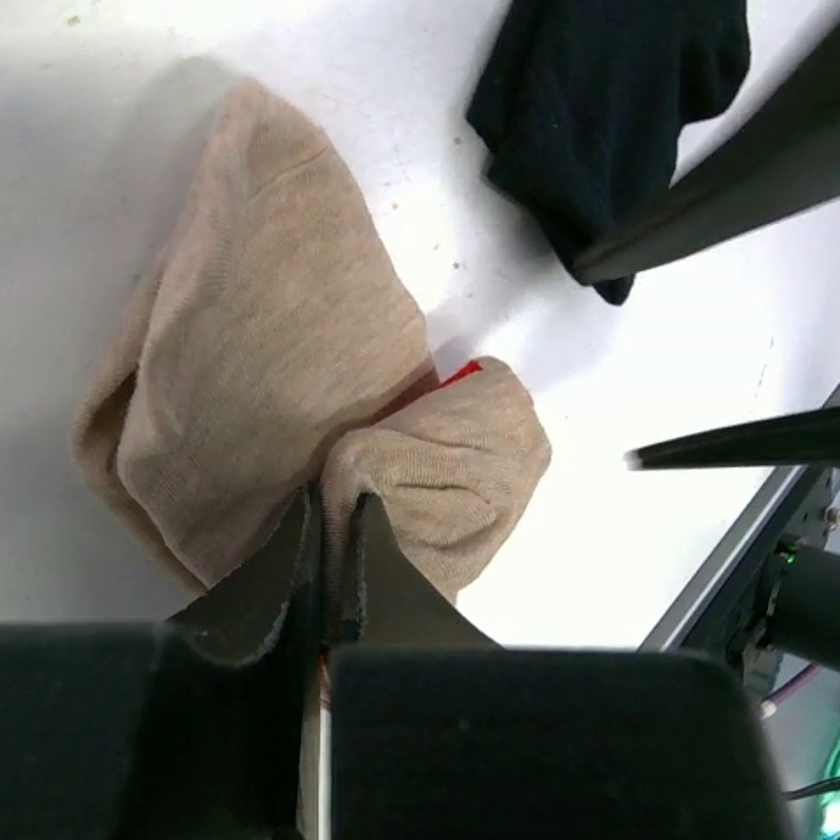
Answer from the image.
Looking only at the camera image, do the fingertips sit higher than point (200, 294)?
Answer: no
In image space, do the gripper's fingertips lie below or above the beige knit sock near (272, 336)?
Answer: below
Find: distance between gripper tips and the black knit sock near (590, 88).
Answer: approx. 142mm
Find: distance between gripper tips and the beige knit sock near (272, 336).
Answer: approx. 41mm
